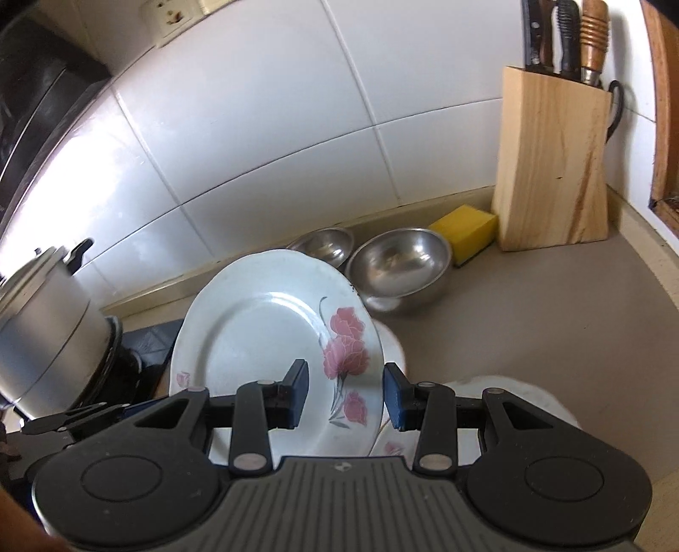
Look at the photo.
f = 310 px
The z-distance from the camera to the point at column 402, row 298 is 300 mm.
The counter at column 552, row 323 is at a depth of 260 mm.
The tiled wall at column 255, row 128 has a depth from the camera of 366 mm.
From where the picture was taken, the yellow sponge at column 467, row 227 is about 351 mm away.
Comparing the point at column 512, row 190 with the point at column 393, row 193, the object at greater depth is the point at column 393, row 193.
